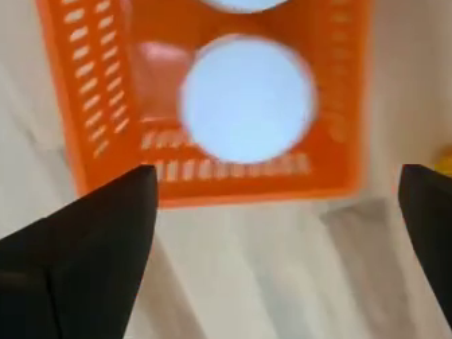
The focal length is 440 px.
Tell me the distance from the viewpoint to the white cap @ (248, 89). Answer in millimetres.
145 mm
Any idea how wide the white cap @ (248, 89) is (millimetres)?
46 mm
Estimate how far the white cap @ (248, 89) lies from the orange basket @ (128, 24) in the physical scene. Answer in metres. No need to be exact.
0.09 m
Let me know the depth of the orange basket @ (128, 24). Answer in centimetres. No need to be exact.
20 cm
